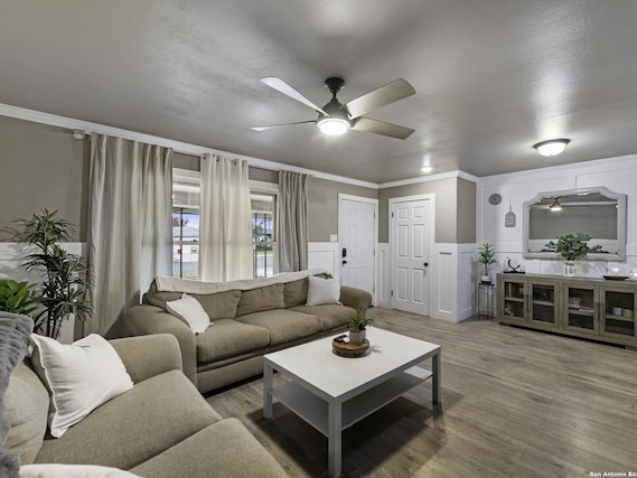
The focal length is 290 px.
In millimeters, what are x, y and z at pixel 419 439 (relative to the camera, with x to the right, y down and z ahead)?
(658, 1302, 1887)

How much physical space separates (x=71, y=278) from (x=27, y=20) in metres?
2.10

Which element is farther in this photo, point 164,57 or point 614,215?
point 614,215

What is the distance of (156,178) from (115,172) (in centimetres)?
36

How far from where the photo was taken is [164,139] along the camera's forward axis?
10.8 ft

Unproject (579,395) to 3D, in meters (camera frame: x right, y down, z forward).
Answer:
(2.18, 1.31, 2.38)

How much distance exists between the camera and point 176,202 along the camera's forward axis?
3.51 m

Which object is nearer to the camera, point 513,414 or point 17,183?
point 513,414

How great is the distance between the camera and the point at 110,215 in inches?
117

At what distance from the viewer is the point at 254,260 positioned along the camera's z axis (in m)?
4.01

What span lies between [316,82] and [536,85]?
1551mm

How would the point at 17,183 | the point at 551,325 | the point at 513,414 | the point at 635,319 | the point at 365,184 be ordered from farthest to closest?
1. the point at 365,184
2. the point at 551,325
3. the point at 635,319
4. the point at 17,183
5. the point at 513,414

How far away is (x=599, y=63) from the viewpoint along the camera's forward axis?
1.73m

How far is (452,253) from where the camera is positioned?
4.62 meters

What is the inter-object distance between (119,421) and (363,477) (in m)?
1.26

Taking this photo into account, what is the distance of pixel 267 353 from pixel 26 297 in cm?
189

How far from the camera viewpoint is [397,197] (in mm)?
5389

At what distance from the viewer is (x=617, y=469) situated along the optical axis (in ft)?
5.28

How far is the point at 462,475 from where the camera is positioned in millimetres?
1594

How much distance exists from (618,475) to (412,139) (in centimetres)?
296

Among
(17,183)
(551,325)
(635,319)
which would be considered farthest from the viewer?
(551,325)

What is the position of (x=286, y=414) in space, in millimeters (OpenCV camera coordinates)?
(-235, 1298, 2180)

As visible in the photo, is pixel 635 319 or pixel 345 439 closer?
pixel 345 439
